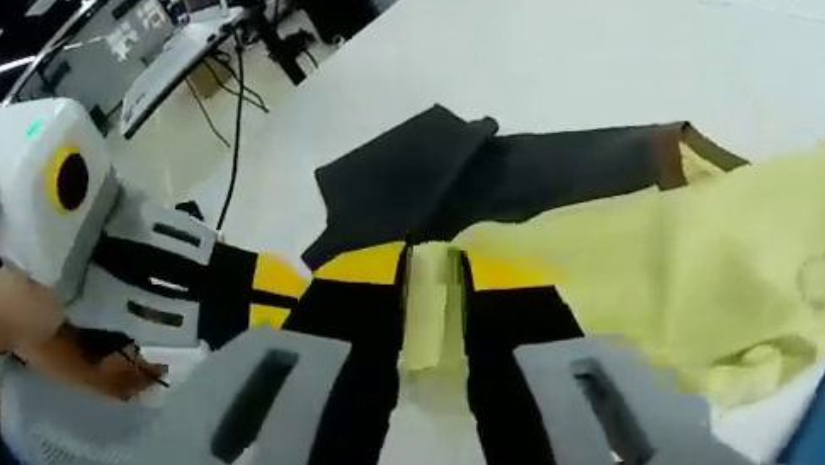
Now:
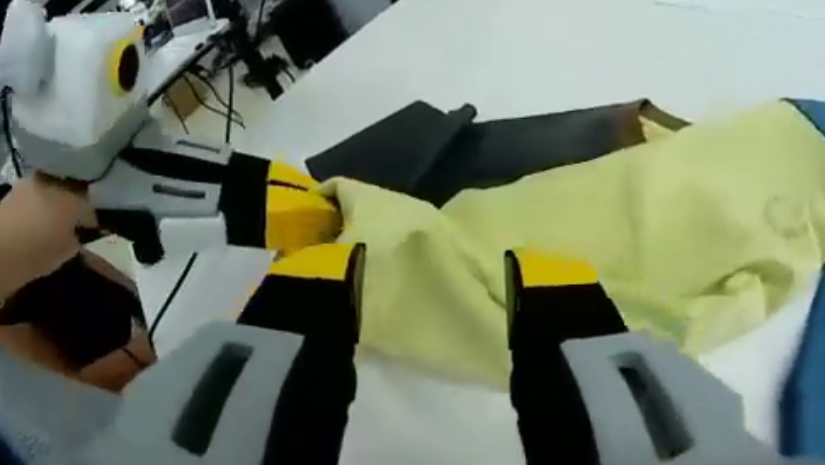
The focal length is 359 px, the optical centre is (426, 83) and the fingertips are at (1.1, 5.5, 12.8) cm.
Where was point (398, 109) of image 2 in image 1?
[418, 113]
